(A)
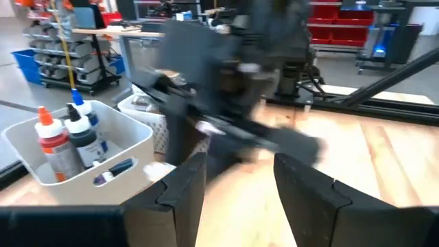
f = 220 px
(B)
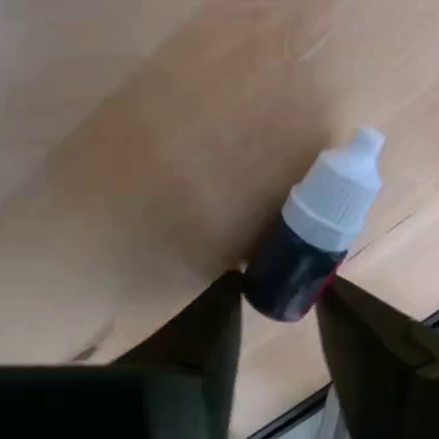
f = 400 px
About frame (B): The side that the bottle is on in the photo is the right.
